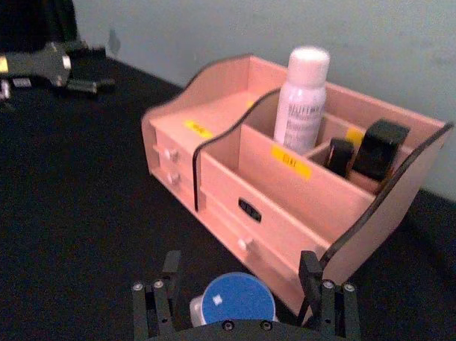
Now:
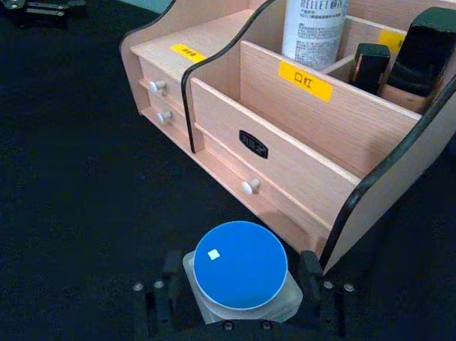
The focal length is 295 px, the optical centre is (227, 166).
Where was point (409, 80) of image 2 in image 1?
[367, 169]
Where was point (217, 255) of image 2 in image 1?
[220, 300]
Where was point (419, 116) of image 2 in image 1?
[374, 196]
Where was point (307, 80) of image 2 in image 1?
[292, 161]
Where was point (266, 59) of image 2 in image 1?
[261, 141]
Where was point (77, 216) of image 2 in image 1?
[94, 262]
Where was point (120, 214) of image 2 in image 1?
[132, 263]
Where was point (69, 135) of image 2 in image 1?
[87, 189]
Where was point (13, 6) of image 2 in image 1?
[58, 84]
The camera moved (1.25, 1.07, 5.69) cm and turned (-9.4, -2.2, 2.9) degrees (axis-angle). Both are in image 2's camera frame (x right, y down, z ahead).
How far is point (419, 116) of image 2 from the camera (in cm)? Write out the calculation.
In image 1: (374, 196)
Lens distortion: small
With the camera's turn undone = (374, 196) rotated by (9.4, 2.2, -2.9) degrees = (388, 140)
Parallax in x = 388 − 419 = -31 px
Pixels from centre = 388 − 227 = 161 px
Depth = (focal length × move right − pixels from centre × move ahead) / parallax = (295 × 1.25 − 161 × 5.69) / (-31) = (368.75 − 916.09) / (-31) = -547.34 / (-31) = 17.7 cm
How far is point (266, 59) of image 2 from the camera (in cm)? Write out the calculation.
In image 1: (261, 141)
Lens distortion: small
With the camera's turn undone = (261, 141) rotated by (9.4, 2.2, -2.9) degrees = (271, 89)
Parallax in y = 89 − 59 = 30 px
Pixels from centre = 89 − 166 = -77 px
Depth = (focal length × move down − pixels from centre × move ahead) / parallax = (295 × 1.07 − (-77) × 5.69) / 30 = (315.65 − (-438.13)) / 30 = 753.78 / 30 = 25.1 cm
